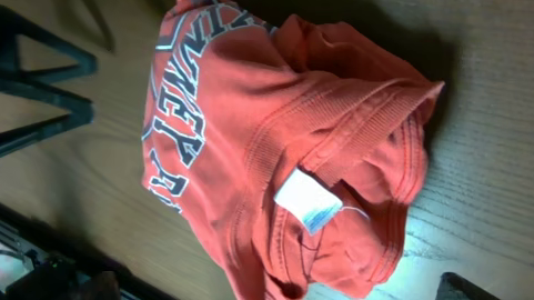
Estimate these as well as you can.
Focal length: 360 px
Next, the distance between the white neck tag at [303, 197] and the red fabric at [305, 100]. -> Around 58 mm, point to point.
how far away is the red fabric from the camera in this shot -> Its depth is about 185 mm.
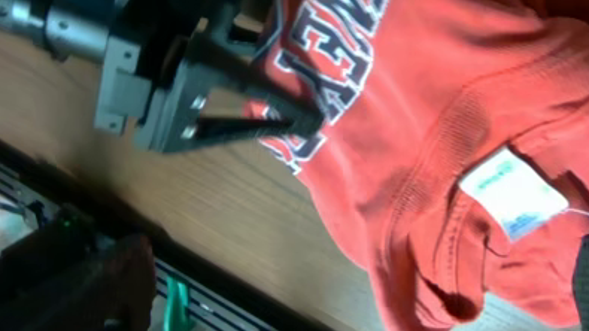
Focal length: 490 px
Next, the distance between the red fabric at [534, 55] and the white neck tag at [504, 185]. -> Around 56 mm, point to point.
how far away is the red fabric from the camera in this shot -> Its depth is about 176 mm.
